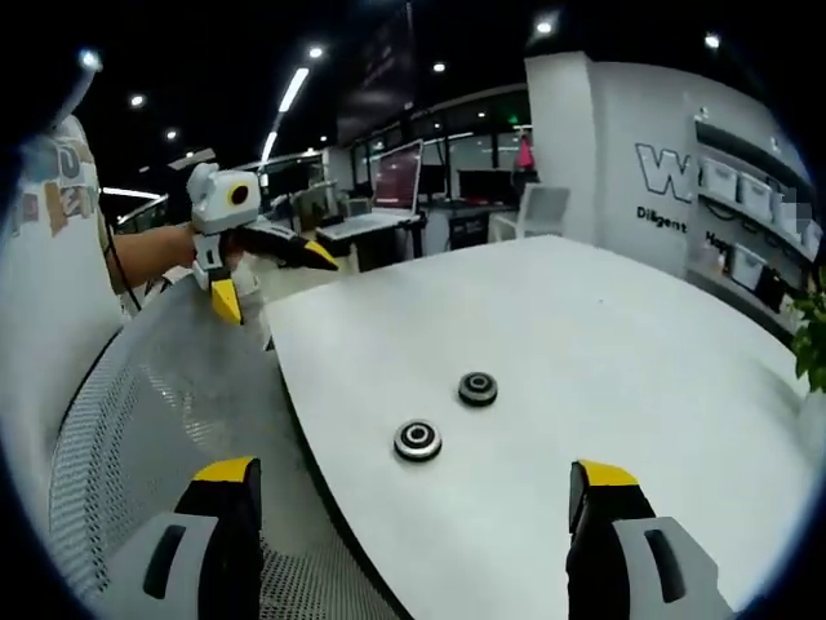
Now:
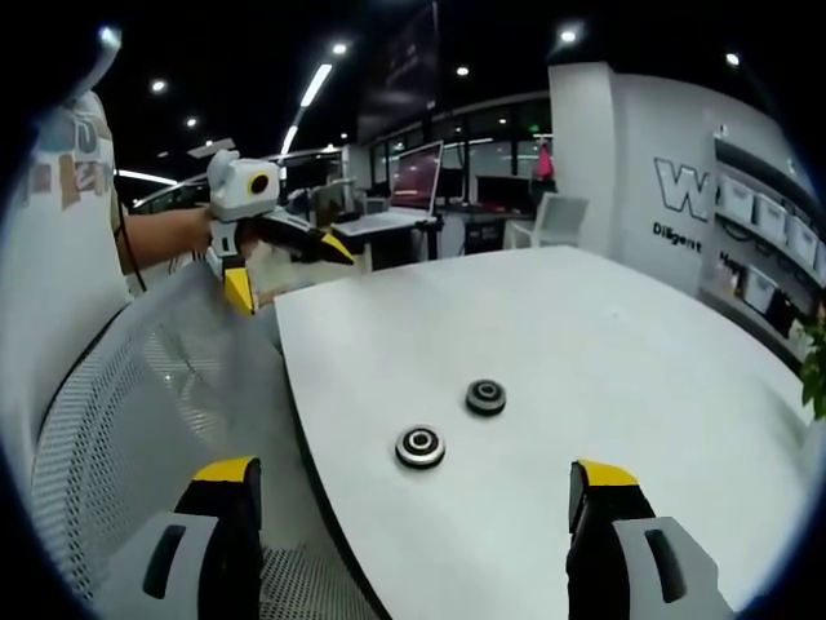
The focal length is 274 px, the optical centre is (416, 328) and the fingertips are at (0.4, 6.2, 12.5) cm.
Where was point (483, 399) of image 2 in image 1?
[475, 391]
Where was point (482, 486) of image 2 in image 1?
[479, 476]
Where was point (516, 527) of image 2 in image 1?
[515, 516]
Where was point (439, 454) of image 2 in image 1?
[436, 447]
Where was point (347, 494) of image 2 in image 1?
[352, 491]
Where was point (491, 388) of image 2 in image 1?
[482, 380]
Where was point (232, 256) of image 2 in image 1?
[218, 268]
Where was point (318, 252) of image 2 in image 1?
[302, 259]
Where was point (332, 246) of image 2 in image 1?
[315, 252]
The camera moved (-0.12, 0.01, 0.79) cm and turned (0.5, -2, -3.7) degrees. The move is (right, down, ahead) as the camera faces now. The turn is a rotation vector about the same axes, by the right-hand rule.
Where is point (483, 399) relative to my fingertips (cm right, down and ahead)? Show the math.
Match in image 1: (475, 391)
Lens distortion: small
Without the rotation = (475, 391) rotated by (-0.5, 2, 3.7) degrees = (481, 398)
Disparity in x = 481 - 483 = -2 px, too small to triangulate
Depth by eye ~ 26.7 cm
Right of the camera ~ 6.8 cm
Down from the camera ~ 7.3 cm
From the fingertips = (right, down, depth) - fingertips = (6.8, 7.3, 26.7) - (0.4, 6.2, 12.5) = (6.4, 1.1, 14.2) cm
Between the fingers? no
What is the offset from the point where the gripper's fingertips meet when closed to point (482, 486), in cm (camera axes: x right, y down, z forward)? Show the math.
Match in image 1: (479, 476)
Lens distortion: too large to triangulate
Depth by eye ~ 19.8 cm
Right of the camera ~ 5.5 cm
Down from the camera ~ 13.2 cm
From the fingertips = (right, down, depth) - fingertips = (5.5, 13.2, 19.8) - (0.4, 6.2, 12.5) = (5.1, 7.0, 7.3) cm
Between the fingers? no
